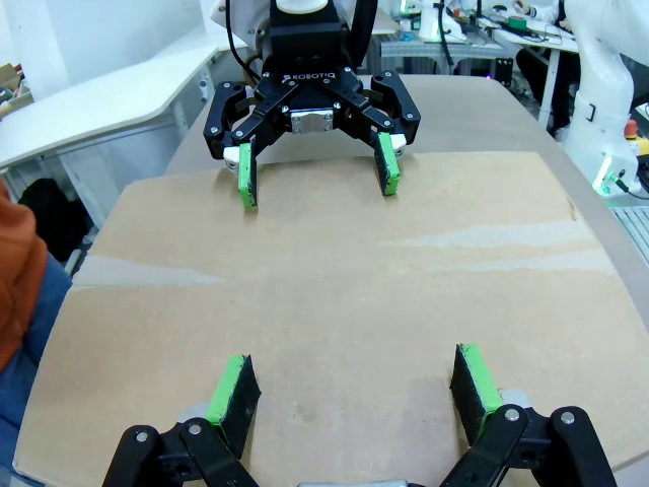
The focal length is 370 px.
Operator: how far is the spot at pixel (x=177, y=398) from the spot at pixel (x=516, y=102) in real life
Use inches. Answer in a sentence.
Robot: The Euclidean distance from the spot at pixel (x=516, y=102) to the spot at pixel (x=177, y=398) measures 27 inches.
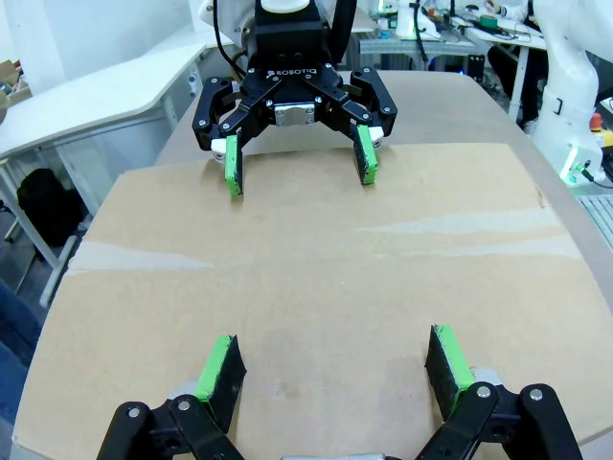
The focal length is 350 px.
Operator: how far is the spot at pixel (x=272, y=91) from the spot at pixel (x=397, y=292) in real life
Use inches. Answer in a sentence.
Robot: The Euclidean distance from the spot at pixel (x=397, y=292) to the spot at pixel (x=272, y=91) measures 7 inches.
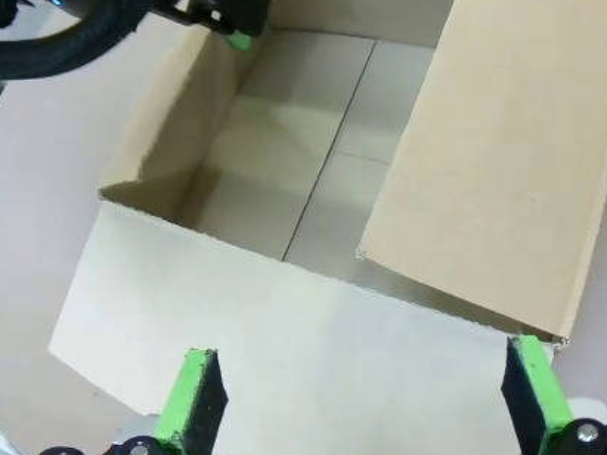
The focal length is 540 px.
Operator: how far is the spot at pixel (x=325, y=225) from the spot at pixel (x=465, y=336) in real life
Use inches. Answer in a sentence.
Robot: The Euclidean distance from the spot at pixel (x=465, y=336) to the spot at pixel (x=325, y=225) measures 7 inches.
